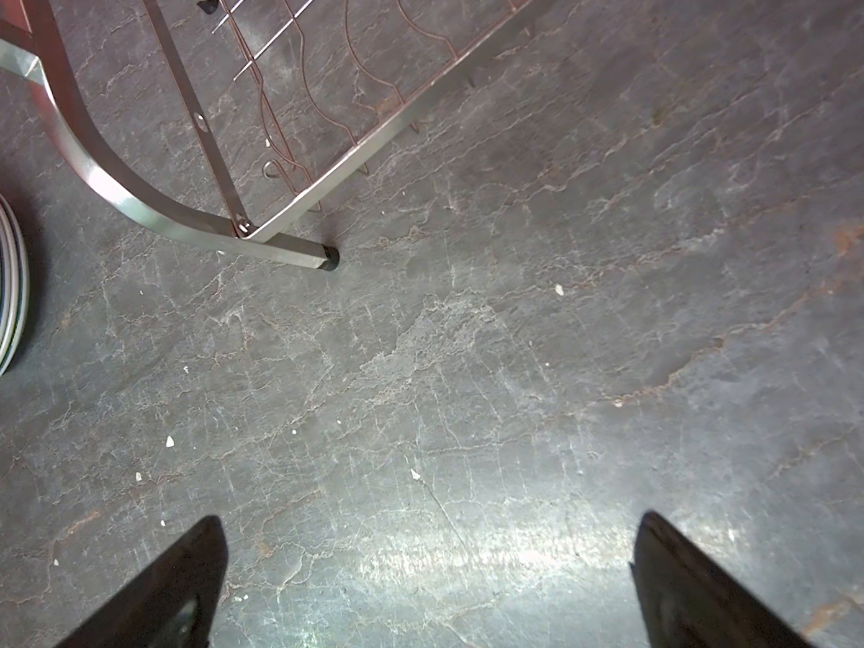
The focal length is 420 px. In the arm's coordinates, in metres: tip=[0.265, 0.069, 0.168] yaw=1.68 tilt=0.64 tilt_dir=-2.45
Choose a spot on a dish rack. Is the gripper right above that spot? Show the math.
Dish rack: at (18, 45)
Spot straight below the gripper: (529, 418)
Offset right in the picture ≈ -0.166 m
Offset up in the picture ≈ 0.147 m
Picture right, in the arm's axes = (cos(yaw), sin(yaw)) = (cos(1.68), sin(1.68)) = (-0.109, 0.994)
Picture up, in the arm's axes = (-sin(yaw), cos(yaw)) = (-0.994, -0.109)
Move = offset right · picture right + offset up · picture up = -0.166 · (-0.109, 0.994) + 0.147 · (-0.994, -0.109) = (-0.128, -0.181) m
New position = tip + move = (0.265, 0.069) + (-0.128, -0.181) = (0.137, -0.112) m
Length of the move = √((-0.128)² + (-0.181)²) = 0.222 m
Lined up (within 0.02 m)? 0.222 ≥ 0.02, so no
